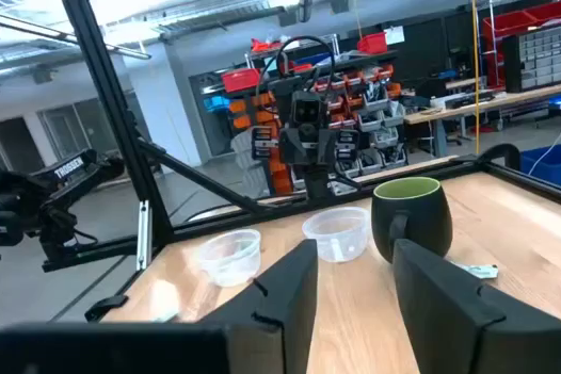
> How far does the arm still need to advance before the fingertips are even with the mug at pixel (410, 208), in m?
0.252 m.
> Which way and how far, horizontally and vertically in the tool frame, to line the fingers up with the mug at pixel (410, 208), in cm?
Right: 8.7 cm and down: 9.2 cm.
